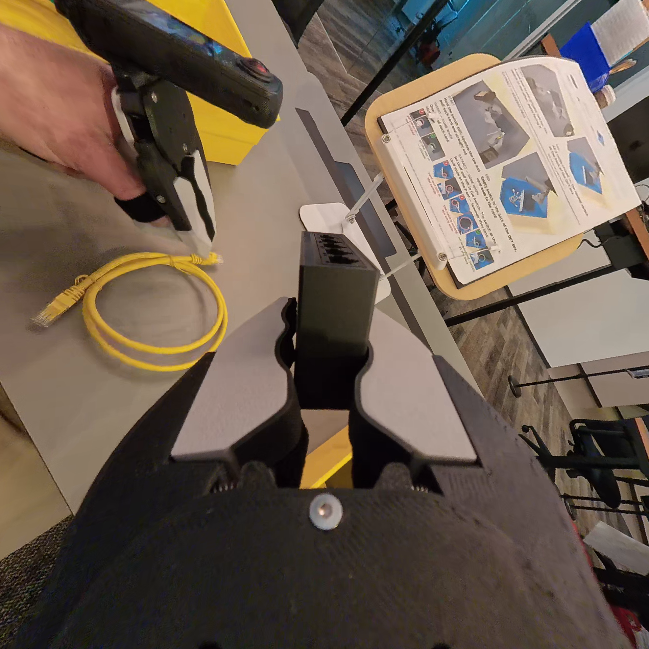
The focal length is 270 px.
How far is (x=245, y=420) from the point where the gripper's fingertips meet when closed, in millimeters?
84

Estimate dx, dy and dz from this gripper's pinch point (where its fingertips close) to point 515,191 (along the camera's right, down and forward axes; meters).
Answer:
(0.286, -0.189, 0.264)

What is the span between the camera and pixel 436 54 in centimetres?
494.0

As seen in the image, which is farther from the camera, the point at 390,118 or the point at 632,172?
the point at 632,172

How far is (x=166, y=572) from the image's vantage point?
0.138 ft

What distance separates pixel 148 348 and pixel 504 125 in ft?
1.85

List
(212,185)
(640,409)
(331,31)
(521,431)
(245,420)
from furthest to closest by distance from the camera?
(640,409)
(331,31)
(521,431)
(212,185)
(245,420)

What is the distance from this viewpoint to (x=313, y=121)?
0.64 metres

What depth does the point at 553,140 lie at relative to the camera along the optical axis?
414 millimetres

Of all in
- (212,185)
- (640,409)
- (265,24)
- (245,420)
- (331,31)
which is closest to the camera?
(245,420)

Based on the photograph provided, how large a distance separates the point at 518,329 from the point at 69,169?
4.82 meters

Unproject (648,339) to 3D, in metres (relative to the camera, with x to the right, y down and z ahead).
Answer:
(4.018, 0.191, 3.381)

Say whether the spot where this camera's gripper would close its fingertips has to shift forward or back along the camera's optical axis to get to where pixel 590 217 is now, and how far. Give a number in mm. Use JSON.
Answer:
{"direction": "forward", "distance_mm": 266}

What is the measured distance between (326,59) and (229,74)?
3.37 metres

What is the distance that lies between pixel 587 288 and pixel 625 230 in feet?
10.14

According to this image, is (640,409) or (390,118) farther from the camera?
(640,409)

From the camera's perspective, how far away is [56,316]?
227 millimetres

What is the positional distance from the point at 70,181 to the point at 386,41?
229.58 inches

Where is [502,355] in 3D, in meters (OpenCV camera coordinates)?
(2.050, 0.356, 3.136)

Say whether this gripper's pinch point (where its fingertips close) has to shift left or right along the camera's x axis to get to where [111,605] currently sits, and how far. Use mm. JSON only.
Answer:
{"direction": "left", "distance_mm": 31}

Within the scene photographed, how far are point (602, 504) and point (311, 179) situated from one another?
4681 mm

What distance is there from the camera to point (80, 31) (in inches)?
6.17

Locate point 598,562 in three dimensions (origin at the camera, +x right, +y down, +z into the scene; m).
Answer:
(2.758, 2.391, 2.737)

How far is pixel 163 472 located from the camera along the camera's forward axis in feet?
0.19

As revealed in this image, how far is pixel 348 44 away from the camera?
122.75 inches

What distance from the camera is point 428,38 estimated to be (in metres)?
4.72

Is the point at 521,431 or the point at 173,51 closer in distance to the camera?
the point at 173,51
